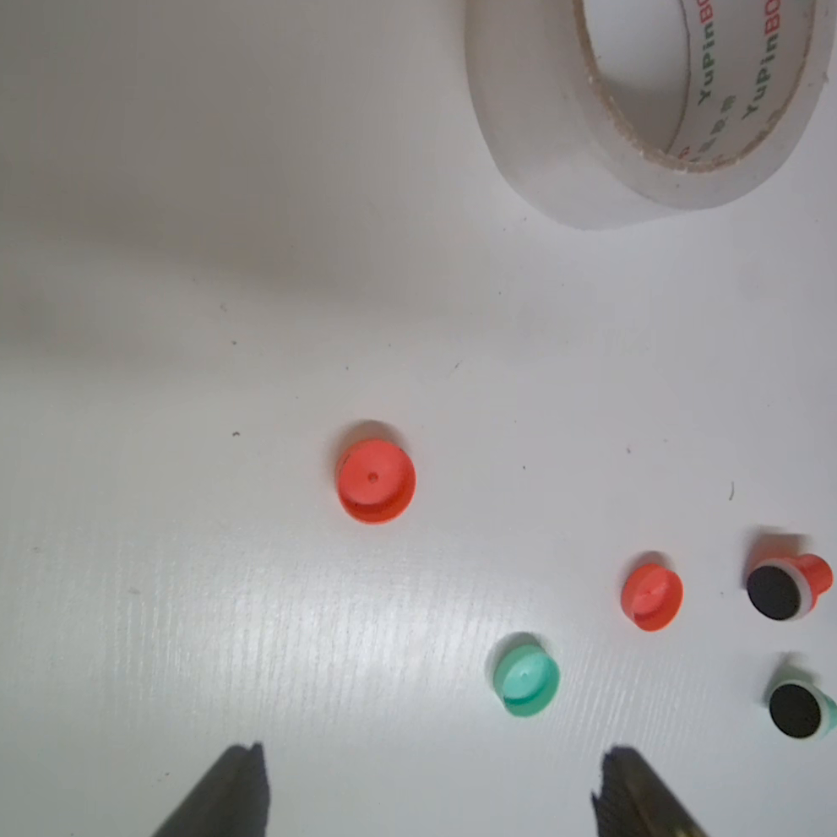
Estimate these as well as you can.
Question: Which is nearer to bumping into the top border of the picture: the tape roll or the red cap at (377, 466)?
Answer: the tape roll

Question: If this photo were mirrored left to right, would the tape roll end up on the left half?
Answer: yes

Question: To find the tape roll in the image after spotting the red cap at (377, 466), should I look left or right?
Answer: right

